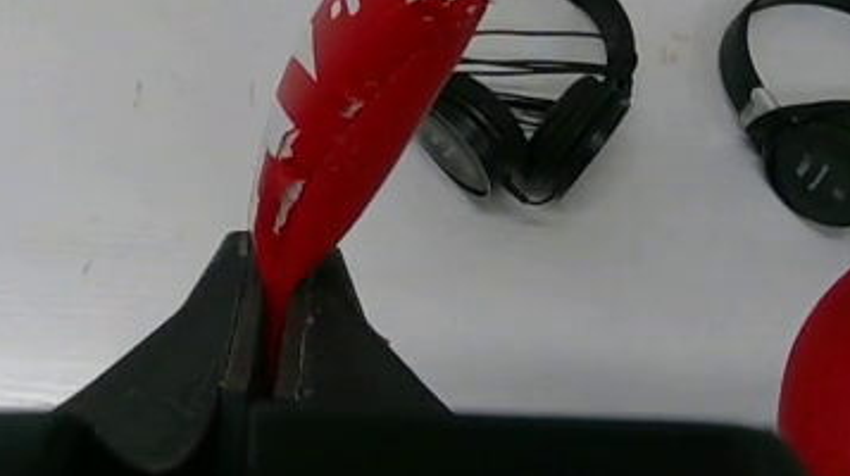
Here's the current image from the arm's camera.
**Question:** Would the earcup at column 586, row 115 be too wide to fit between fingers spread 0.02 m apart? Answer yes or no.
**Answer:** yes

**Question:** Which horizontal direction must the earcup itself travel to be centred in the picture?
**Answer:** left

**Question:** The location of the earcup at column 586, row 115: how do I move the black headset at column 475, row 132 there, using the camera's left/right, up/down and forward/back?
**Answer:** 0.06 m to the right / 0.01 m up / 0.01 m forward

